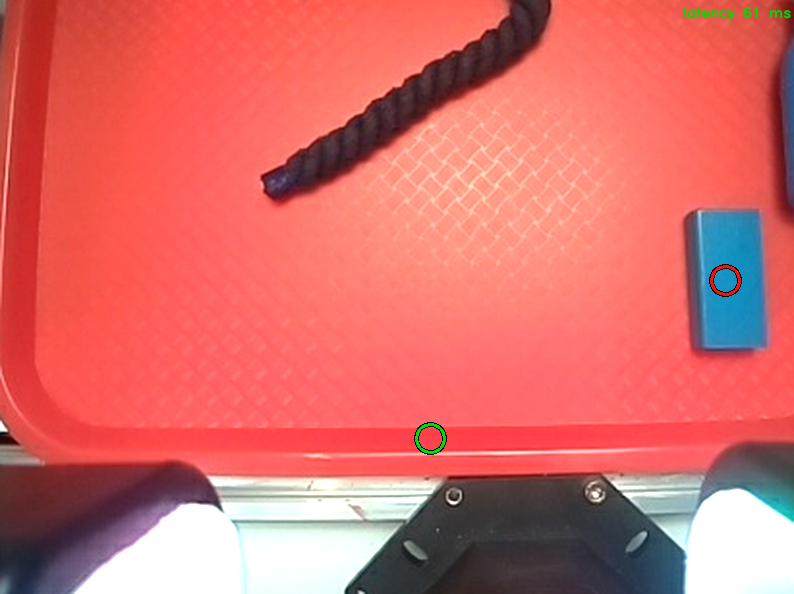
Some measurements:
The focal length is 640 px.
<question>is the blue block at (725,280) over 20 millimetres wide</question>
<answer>yes</answer>
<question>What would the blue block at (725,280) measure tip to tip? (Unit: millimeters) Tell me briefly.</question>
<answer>In real life, the blue block at (725,280) is about 63 millimetres long.</answer>
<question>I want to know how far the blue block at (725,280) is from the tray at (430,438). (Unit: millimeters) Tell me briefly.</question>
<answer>The blue block at (725,280) and the tray at (430,438) are 152 millimetres apart.</answer>
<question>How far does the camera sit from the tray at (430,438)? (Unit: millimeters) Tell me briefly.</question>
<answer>From where the picture was taken, the tray at (430,438) is about 285 millimetres away.</answer>
